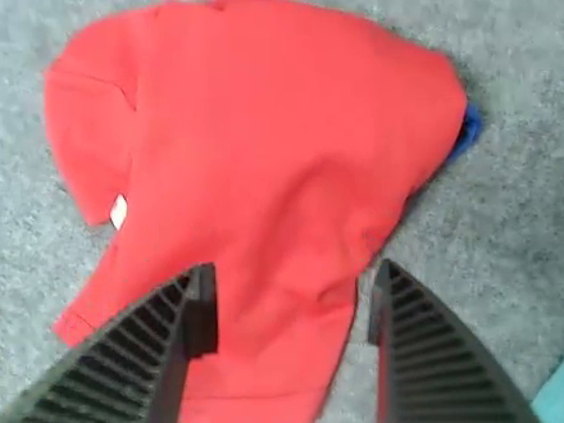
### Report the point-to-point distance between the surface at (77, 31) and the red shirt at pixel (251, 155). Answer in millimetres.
173 mm

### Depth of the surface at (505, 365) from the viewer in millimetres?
291 mm

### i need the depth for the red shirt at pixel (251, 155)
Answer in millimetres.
264 mm

